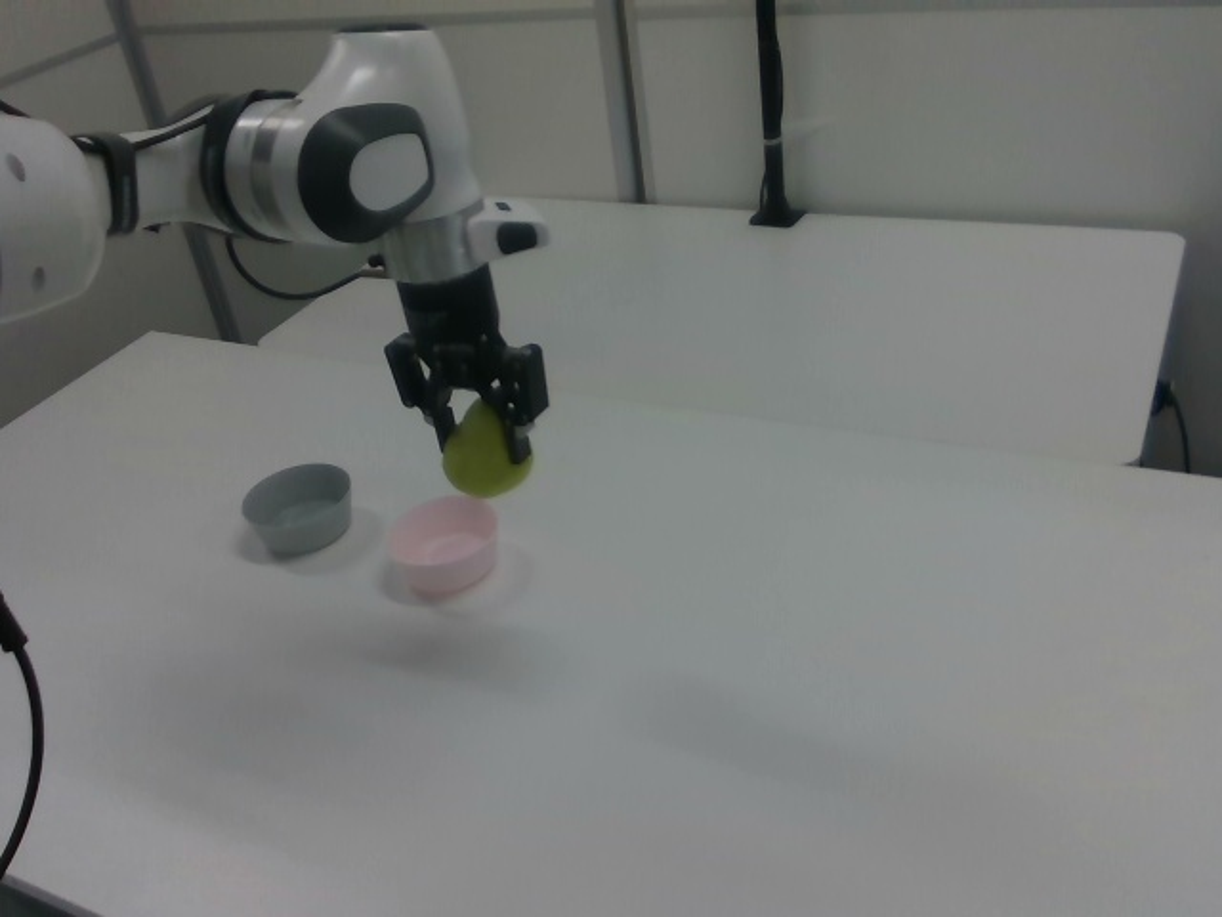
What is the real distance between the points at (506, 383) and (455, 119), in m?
0.218
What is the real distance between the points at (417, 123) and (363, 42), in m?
0.063
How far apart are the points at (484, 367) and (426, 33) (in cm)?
25.5
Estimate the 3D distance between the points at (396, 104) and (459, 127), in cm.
6.1
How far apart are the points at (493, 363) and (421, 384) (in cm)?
10.4
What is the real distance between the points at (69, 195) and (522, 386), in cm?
38.9
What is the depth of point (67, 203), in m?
0.600
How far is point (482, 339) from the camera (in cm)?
91.6
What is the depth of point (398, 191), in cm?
78.6
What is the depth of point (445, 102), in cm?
82.5
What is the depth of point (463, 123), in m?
0.846
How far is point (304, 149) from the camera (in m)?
0.744
